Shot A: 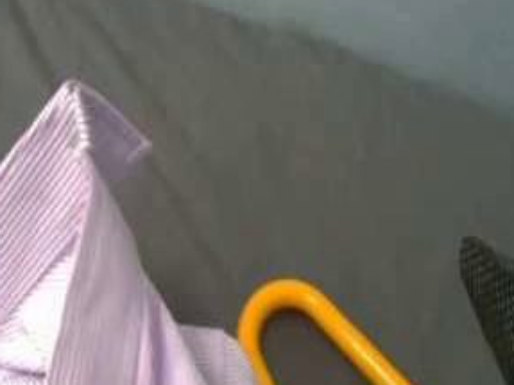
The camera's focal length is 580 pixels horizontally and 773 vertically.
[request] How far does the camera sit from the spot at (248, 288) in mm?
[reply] Approximately 330 mm.
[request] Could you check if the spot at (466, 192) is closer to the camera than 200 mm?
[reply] No.
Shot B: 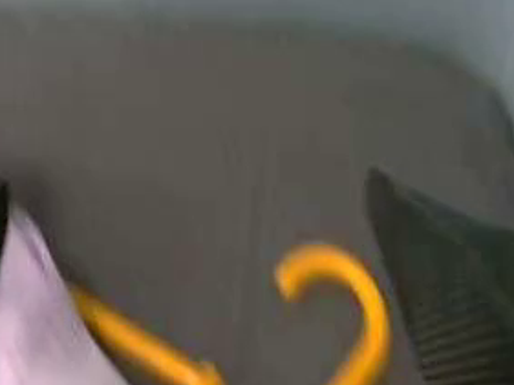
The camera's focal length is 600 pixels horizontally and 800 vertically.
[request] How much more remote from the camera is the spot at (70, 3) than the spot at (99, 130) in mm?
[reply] Approximately 79 mm.
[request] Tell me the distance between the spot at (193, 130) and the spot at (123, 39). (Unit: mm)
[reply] Approximately 91 mm.
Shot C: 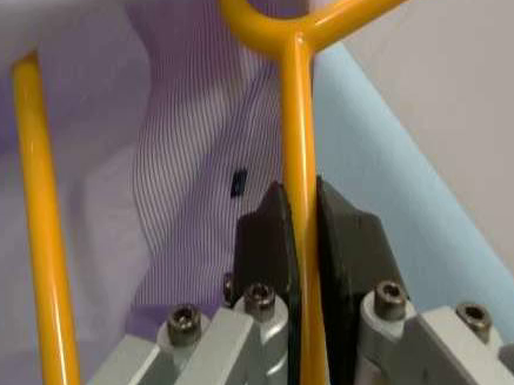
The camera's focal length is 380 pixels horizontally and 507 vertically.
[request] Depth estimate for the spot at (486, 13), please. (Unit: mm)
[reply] Approximately 586 mm.
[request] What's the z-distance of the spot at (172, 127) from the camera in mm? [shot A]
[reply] Approximately 404 mm.
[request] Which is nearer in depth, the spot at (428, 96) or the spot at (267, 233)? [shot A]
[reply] The spot at (267, 233).
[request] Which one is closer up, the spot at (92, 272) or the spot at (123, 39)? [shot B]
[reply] The spot at (92, 272).
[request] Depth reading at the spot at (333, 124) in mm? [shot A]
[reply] Approximately 418 mm.
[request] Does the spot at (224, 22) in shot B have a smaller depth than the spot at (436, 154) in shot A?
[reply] No.
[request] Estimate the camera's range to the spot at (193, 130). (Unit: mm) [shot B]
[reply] Approximately 416 mm.
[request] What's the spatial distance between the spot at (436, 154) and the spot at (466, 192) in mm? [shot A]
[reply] Approximately 29 mm.
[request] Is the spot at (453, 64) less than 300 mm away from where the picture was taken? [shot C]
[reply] No.
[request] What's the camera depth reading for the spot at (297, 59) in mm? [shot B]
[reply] Approximately 458 mm.
